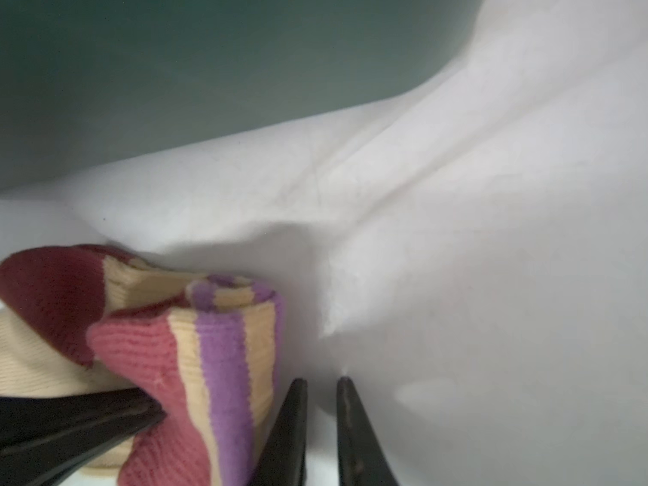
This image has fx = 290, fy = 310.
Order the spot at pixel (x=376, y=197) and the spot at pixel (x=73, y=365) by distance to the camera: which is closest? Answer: spot at pixel (x=376, y=197)
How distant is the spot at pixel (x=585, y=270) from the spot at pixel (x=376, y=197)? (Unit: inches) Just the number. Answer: 2.1
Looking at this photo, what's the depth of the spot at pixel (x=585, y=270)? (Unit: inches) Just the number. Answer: 2.8
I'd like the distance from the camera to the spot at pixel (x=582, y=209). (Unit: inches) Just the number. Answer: 2.8
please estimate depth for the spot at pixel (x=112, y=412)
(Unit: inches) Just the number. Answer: 3.9
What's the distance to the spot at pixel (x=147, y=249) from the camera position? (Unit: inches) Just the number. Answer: 4.8
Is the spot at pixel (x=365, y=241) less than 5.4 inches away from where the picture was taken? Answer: yes
